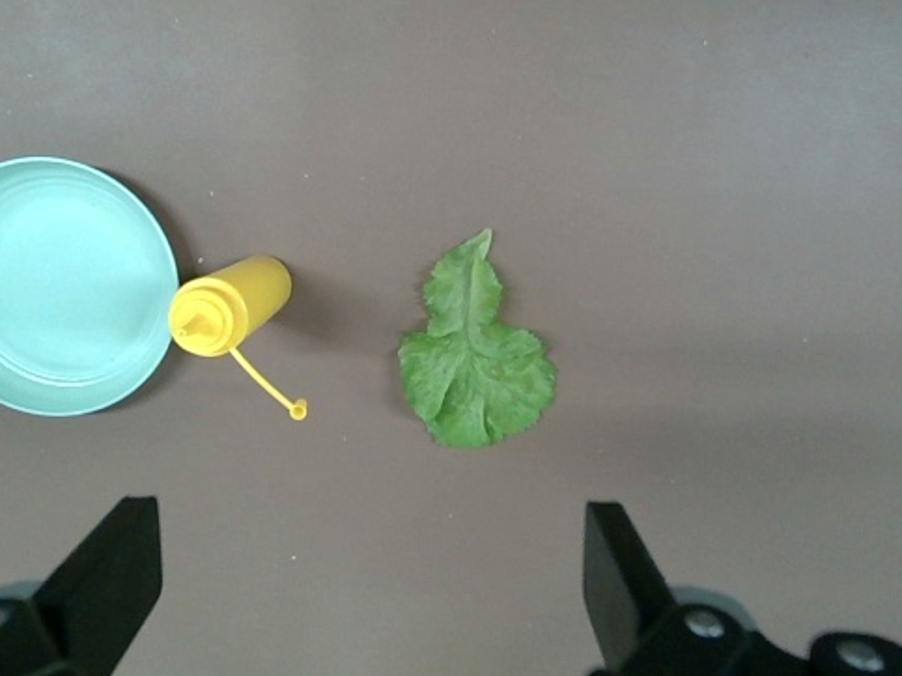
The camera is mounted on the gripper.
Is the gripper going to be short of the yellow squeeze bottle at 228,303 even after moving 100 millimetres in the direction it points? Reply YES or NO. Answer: YES
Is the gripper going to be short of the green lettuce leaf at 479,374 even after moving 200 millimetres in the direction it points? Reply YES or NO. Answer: YES
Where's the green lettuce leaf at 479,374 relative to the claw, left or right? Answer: right
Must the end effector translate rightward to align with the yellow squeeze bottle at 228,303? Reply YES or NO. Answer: NO
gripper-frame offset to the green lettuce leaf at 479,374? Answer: 55 millimetres to the right, then 78 millimetres down, then 390 millimetres forward
